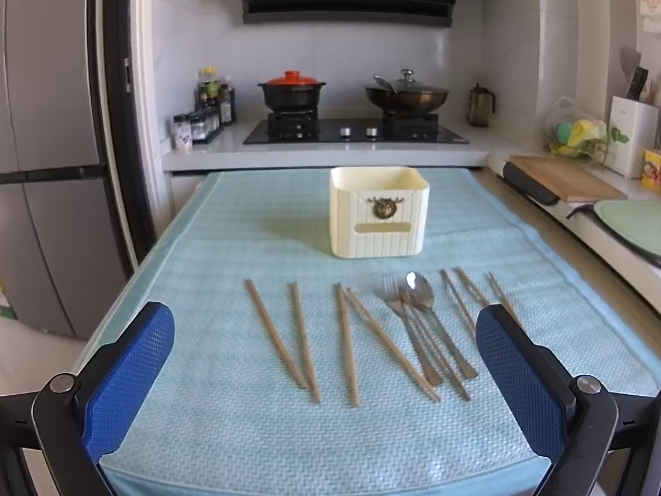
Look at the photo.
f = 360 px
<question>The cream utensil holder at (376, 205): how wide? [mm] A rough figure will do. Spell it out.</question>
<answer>One hundred sixty millimetres</answer>
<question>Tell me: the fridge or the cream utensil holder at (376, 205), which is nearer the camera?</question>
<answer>The cream utensil holder</answer>
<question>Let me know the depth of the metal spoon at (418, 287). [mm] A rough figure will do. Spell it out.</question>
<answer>Five hundred six millimetres</answer>
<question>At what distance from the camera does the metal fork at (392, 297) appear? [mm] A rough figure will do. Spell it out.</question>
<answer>Five hundred eleven millimetres</answer>
